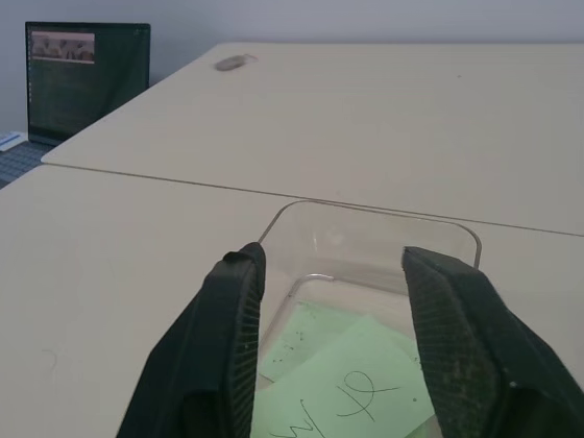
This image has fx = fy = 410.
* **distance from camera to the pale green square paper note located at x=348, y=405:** 17.8 cm
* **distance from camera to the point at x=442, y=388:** 7.4 cm
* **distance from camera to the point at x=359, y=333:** 21.1 cm
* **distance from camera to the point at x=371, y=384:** 18.5 cm
